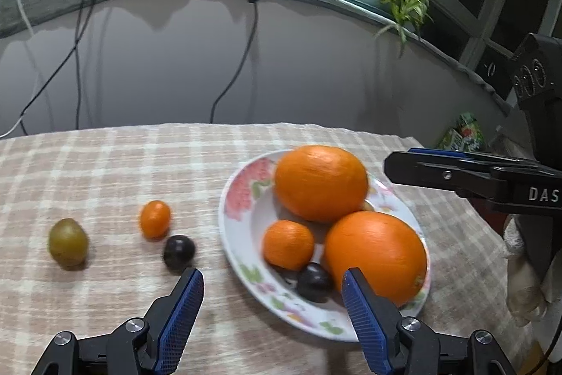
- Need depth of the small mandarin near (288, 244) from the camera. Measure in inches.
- approximately 6.6 in
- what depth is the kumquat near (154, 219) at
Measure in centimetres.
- approximately 17.4 cm
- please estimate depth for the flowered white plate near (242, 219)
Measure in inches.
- approximately 7.3 in
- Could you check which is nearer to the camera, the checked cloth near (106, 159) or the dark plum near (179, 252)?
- the dark plum
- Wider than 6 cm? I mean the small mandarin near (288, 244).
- no
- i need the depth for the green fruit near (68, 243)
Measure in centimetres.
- approximately 13.3 cm
